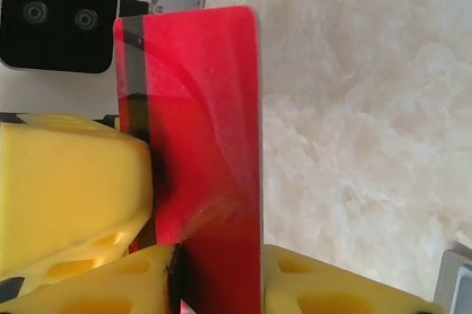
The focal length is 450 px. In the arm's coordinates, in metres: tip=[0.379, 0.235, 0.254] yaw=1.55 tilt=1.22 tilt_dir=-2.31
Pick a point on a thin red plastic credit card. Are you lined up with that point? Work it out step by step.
Thin red plastic credit card: pixel (202, 115)
Going straight down, the gripper lands: right of the image
Gap right in the image ≈ 0.016 m (measured in the arm's xy plane; from this camera angle, the point appears left of the landing spot)
Gap up in the image ≈ 0.028 m
Image right, in the arm's axes = (cos(yaw), sin(yaw)) = (cos(1.55), sin(1.55)) = (0.021, 1.000)
Image up, in the arm's axes = (-sin(yaw), cos(yaw)) = (-1.000, 0.021)
Move = gap right * image right + gap up * image up = 0.016 * (0.021, 1.000) + 0.028 * (-1.000, 0.021) = (-0.028, 0.017) m
Goal = tip + move = (0.379, 0.235) + (-0.028, 0.017) = (0.351, 0.252) m
Distance to move = sqrt((-0.028)^2 + 0.017^2) = 0.033 m
Lined up (within 0.02 m)? 0.033 >= 0.02, so no
